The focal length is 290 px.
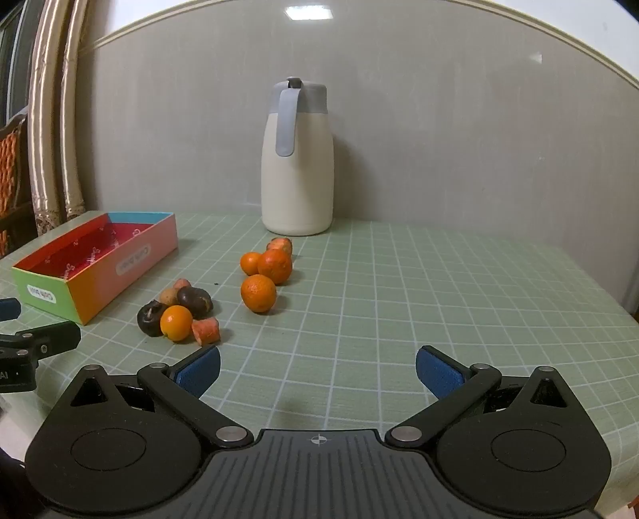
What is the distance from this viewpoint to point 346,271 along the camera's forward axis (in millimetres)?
399

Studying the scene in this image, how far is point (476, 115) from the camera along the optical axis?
1.595ft

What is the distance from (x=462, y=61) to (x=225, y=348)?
0.659 metres

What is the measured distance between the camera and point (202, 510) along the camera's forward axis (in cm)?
3.4

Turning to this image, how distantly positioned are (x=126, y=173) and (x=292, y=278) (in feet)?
2.122

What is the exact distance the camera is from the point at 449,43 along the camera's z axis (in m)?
0.427

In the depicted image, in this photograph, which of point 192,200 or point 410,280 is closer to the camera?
point 410,280

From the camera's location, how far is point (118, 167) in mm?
669

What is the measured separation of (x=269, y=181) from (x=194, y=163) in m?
0.289

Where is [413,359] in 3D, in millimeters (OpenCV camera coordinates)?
(86, 73, 248)

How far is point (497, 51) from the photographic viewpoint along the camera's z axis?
0.407 metres

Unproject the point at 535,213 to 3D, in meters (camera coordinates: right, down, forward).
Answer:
(0.504, -0.144, 0.542)

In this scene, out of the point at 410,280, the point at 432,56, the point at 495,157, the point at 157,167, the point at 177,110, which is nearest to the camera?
the point at 410,280

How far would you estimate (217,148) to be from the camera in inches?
24.10

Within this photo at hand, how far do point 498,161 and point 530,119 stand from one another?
0.139 metres

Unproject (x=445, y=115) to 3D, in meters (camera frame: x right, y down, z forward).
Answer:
(0.259, -0.324, 0.501)

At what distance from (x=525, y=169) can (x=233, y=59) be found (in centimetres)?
68.8

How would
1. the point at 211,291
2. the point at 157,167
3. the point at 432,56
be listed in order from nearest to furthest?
the point at 211,291 < the point at 432,56 < the point at 157,167

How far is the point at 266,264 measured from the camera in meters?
0.344

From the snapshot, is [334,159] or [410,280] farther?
[334,159]

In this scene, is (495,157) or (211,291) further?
(495,157)

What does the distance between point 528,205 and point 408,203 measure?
0.953 ft

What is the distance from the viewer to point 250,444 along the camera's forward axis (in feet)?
0.178
